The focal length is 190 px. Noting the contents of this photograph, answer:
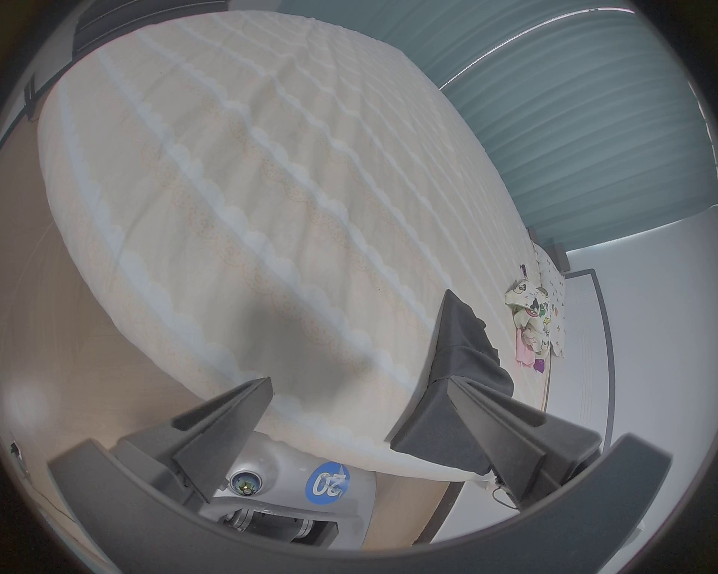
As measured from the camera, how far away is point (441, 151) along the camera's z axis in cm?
37.7

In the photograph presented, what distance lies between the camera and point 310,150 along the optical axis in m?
0.170

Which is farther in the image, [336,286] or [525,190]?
[525,190]

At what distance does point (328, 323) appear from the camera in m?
0.150

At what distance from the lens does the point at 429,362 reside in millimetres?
211

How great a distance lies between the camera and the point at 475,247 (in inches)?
14.08

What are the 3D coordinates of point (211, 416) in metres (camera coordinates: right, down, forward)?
(-0.051, 0.046, 0.050)

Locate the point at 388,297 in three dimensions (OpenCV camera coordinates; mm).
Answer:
(31, 10, 191)

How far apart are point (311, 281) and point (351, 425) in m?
0.125

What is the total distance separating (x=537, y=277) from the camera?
914mm

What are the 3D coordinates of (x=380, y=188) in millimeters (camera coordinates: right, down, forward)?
(27, -119, 218)

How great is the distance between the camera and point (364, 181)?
20.4cm

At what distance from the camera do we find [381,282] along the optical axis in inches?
7.45

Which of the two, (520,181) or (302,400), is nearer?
(302,400)

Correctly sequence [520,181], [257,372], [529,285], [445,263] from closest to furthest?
[257,372] < [445,263] < [529,285] < [520,181]

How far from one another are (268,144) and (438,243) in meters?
0.244

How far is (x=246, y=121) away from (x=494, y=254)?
54.8 centimetres

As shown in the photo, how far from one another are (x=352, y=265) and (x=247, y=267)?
0.088m

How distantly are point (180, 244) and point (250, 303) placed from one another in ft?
0.205

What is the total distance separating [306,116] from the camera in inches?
6.81

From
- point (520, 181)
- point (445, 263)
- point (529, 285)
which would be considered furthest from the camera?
point (520, 181)

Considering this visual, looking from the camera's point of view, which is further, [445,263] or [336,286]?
[445,263]

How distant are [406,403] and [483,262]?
33.8 cm
